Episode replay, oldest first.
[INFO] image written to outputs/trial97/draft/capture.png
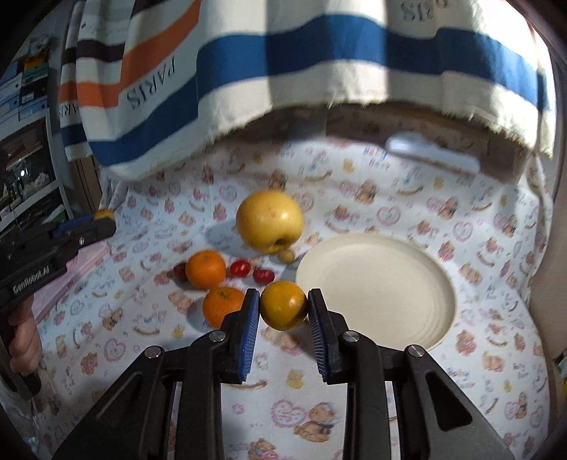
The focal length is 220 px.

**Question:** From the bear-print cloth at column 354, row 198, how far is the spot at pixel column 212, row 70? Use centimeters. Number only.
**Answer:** 24.9

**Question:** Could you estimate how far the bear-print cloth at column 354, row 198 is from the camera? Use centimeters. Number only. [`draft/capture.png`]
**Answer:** 29.8

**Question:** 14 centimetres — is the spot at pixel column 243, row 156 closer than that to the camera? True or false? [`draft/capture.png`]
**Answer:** false

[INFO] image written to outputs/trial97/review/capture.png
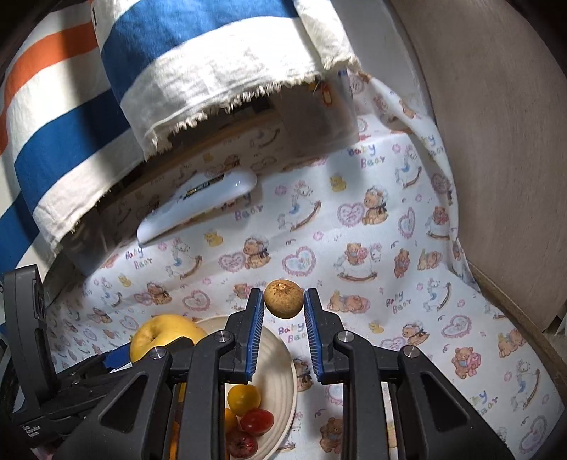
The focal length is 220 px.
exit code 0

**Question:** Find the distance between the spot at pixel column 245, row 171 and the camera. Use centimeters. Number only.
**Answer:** 17.8

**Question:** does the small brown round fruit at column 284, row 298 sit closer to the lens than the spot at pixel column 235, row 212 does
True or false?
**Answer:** true

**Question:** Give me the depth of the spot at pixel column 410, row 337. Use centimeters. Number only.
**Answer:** 18.3

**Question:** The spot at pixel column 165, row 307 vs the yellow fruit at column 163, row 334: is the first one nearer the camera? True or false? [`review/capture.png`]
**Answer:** false

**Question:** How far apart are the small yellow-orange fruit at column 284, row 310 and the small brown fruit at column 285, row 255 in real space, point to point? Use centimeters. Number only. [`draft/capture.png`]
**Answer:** 17.5

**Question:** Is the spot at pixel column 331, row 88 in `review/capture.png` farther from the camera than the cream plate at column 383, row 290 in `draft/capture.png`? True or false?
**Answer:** false

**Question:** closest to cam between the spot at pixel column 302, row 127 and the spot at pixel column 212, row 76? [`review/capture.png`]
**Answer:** spot at pixel column 212, row 76

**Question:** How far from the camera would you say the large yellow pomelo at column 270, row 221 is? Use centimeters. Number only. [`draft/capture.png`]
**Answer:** 26.1

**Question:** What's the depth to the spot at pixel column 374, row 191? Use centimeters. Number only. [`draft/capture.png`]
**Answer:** 28.1

